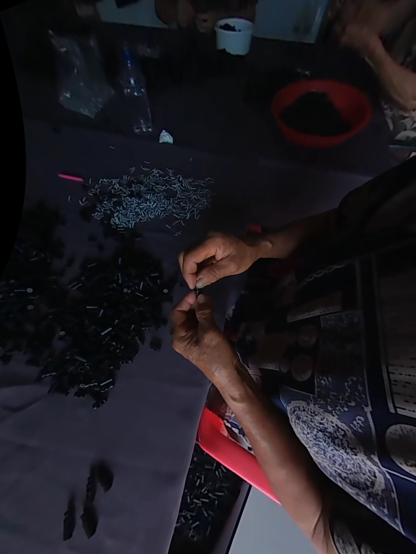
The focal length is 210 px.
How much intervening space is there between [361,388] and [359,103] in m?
0.86

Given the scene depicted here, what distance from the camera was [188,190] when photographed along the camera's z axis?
499 millimetres

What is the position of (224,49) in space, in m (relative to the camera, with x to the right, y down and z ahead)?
(0.068, -0.918, 0.827)

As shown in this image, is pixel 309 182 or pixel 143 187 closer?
pixel 143 187

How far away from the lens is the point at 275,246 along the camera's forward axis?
31.2 centimetres

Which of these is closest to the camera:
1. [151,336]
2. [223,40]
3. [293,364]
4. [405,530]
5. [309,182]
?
[405,530]

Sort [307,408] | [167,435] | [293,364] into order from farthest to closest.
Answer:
1. [167,435]
2. [293,364]
3. [307,408]

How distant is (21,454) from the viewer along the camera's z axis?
0.28 meters

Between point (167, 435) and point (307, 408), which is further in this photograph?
point (167, 435)

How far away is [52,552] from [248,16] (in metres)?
1.58

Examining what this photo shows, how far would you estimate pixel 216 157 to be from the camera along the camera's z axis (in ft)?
1.95

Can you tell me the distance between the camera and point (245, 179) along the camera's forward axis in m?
0.55

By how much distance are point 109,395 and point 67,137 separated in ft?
2.36

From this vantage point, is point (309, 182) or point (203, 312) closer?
point (203, 312)

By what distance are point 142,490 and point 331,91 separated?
988mm

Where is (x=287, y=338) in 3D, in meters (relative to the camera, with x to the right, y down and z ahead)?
(0.103, 0.080, 0.266)

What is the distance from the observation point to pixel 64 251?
0.41m

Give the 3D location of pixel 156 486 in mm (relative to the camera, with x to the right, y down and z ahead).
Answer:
(-66, 272, 267)

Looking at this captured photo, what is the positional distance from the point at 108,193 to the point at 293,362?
1.674 ft

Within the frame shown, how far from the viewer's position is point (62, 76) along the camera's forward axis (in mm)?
615

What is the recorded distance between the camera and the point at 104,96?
2.198 feet

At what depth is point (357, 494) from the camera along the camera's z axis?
0.17 m

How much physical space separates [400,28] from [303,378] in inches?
44.87
